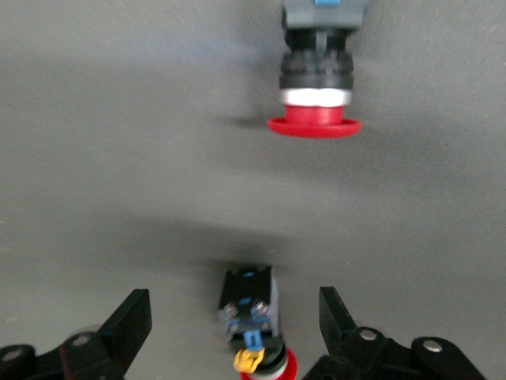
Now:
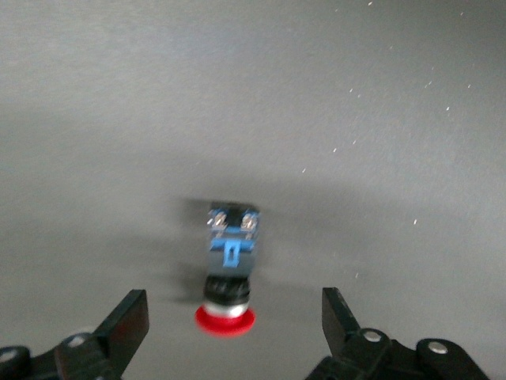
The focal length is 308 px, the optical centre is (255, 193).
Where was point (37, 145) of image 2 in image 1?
out of view
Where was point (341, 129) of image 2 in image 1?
out of view
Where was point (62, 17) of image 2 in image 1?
out of view
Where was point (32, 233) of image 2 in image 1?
[37, 29]
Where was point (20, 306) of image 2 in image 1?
[49, 143]
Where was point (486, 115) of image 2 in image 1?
out of view
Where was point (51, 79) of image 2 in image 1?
out of view
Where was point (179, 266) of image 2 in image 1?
[241, 71]
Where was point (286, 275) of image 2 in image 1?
[406, 79]
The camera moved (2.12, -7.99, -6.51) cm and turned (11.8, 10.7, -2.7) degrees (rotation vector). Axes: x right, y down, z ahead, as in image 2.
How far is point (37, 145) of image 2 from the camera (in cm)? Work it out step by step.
Same point in image 1: out of view, so can't triangulate
Depth ≈ 18.8 cm
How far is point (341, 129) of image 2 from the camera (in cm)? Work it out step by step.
Same point in image 1: out of view, so can't triangulate
Depth ≈ 20.5 cm
